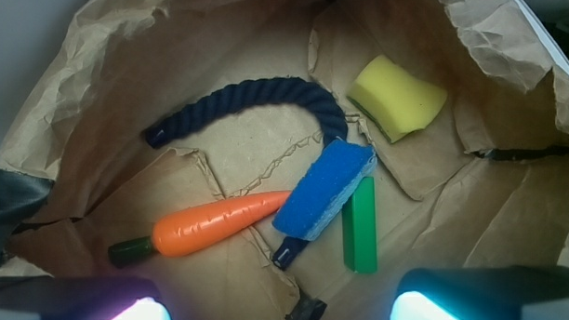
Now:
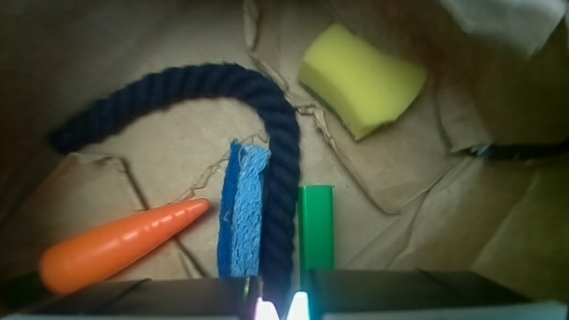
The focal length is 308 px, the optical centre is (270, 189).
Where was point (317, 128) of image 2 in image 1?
[361, 133]
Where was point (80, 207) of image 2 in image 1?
[167, 191]
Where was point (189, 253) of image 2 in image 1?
[257, 229]
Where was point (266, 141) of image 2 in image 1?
[319, 142]
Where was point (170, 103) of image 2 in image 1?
[243, 109]
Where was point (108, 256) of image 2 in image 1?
[198, 229]
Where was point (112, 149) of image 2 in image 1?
[193, 144]
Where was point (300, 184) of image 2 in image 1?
hidden
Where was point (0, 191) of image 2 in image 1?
[99, 176]
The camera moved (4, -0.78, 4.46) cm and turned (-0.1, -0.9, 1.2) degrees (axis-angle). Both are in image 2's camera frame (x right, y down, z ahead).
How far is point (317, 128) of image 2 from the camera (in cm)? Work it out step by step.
Same point in image 1: (361, 133)
Lens distortion: small
Corrected for the turn = (361, 133) rotated by (0.1, 0.9, -1.2) degrees = (365, 130)
Disparity in x = 365 - 317 = 48 px
Pixels from centre = 365 - 270 = 95 px
Depth = (focal length * move right - pixels from centre * move ahead) / disparity = (308 * 4 - 95 * 4.46) / 48 = (1232 - 423.7) / 48 = 808.3 / 48 = 16.8 cm
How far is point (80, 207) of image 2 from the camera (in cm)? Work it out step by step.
Same point in image 1: (167, 191)
Lens distortion: too large to triangulate
Depth ≈ 17.2 cm
